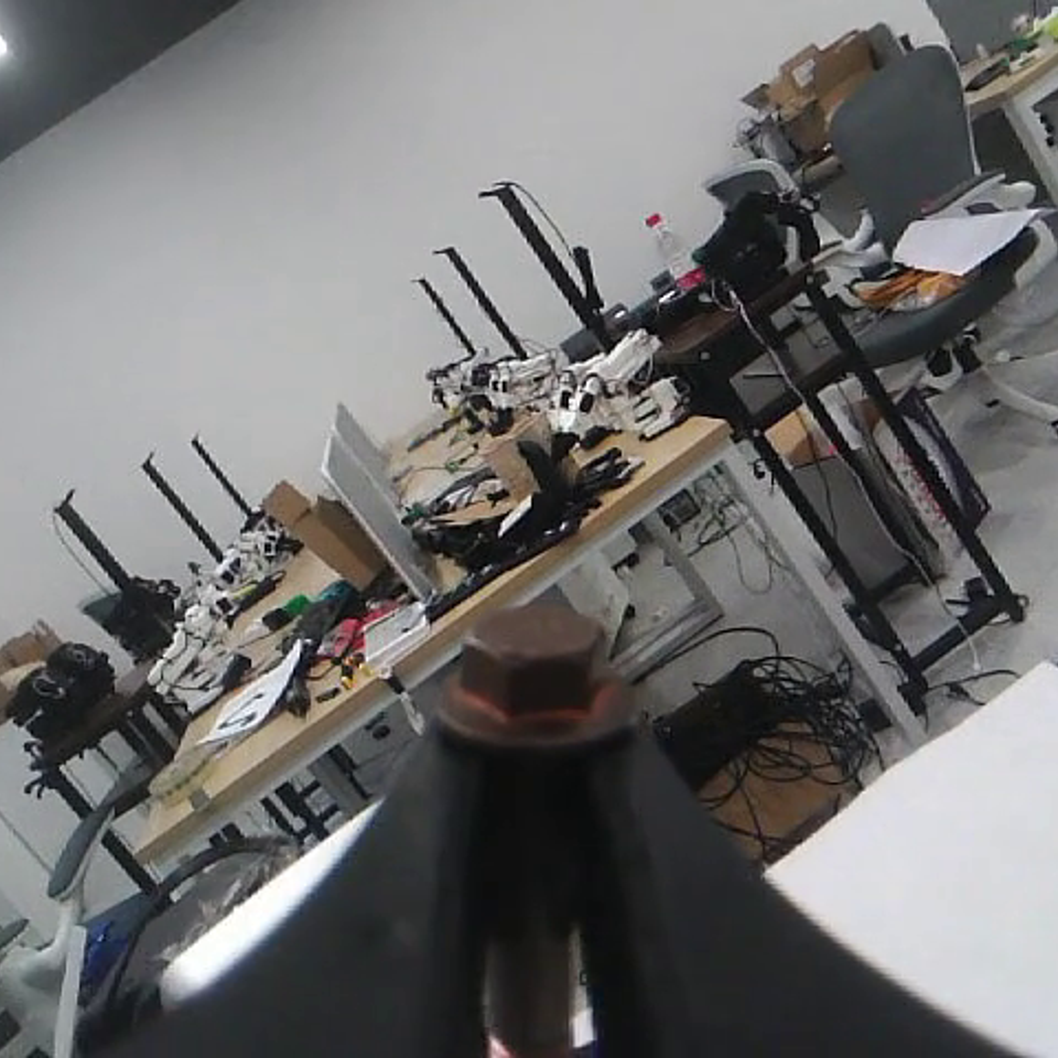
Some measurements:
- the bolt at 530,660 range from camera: 0.10 meters
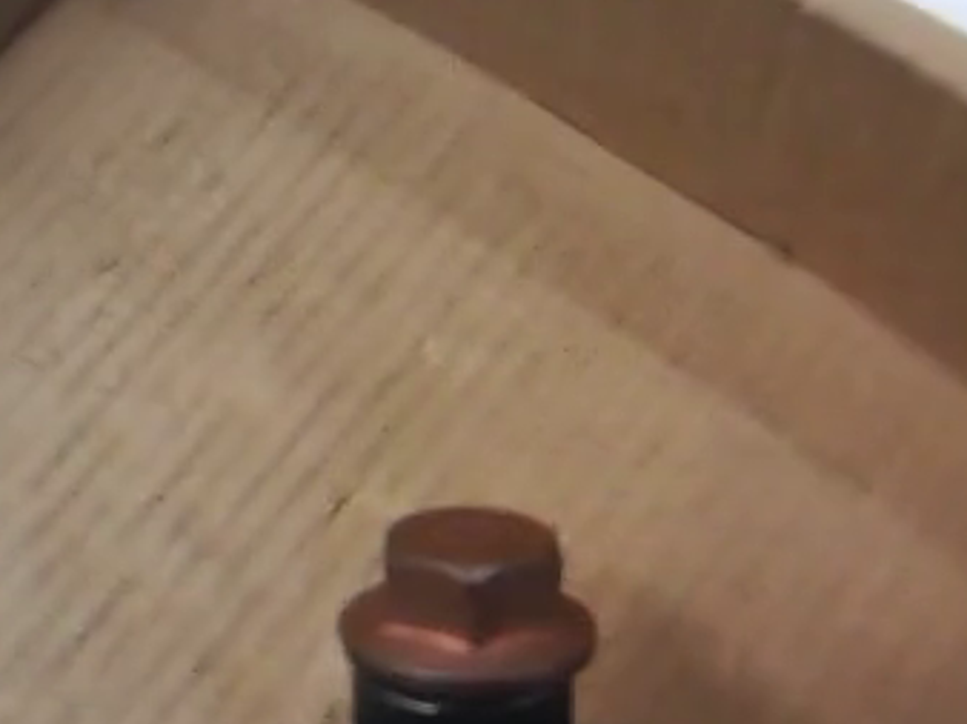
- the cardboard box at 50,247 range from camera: 0.17 meters
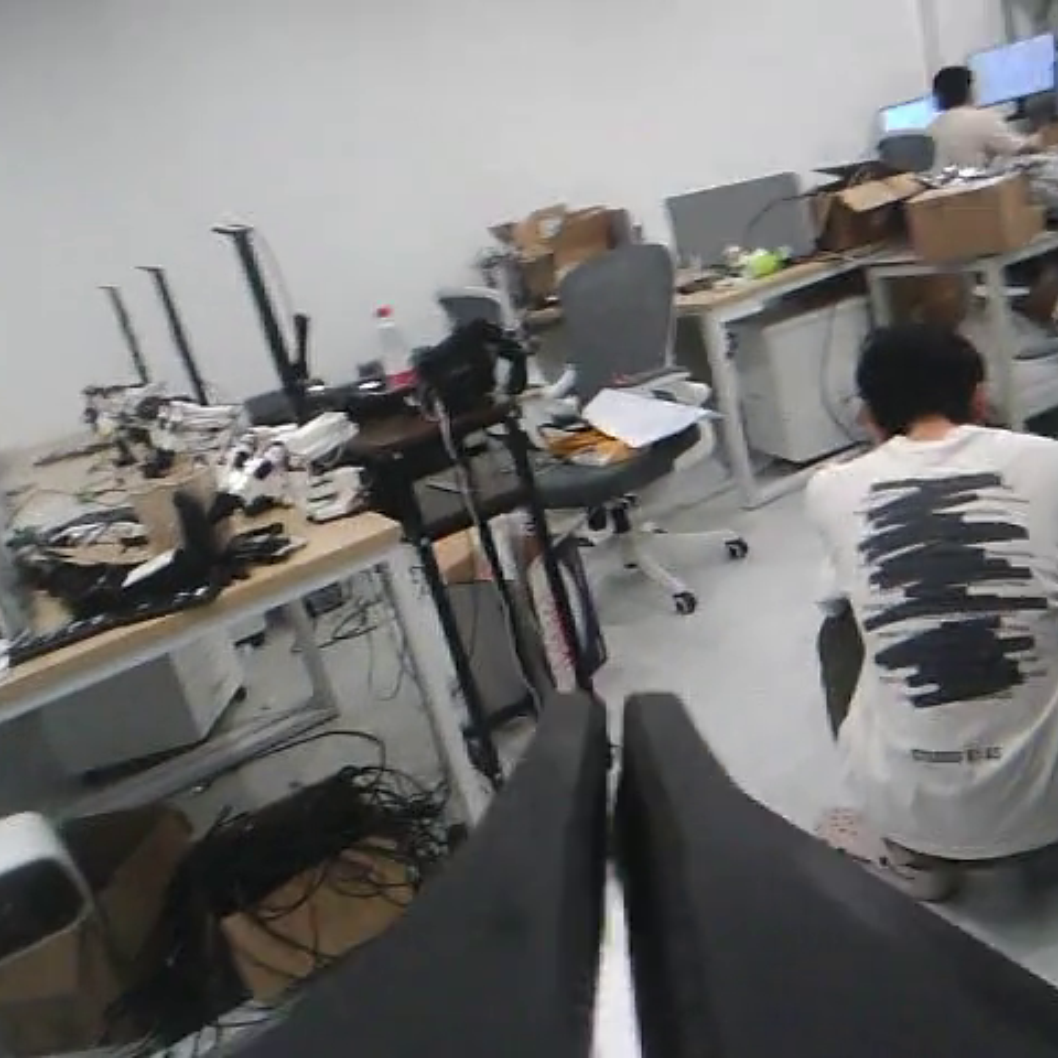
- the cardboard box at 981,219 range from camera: 3.31 meters
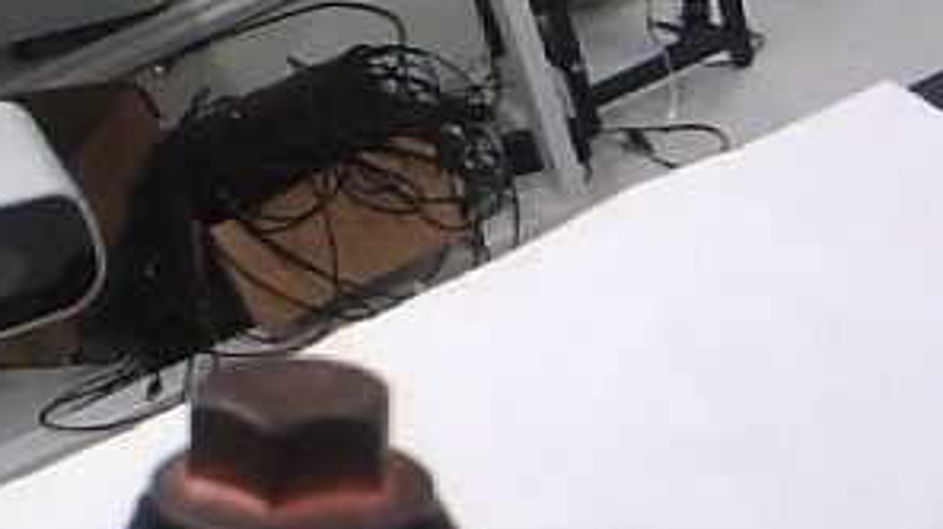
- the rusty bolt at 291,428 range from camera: 0.10 meters
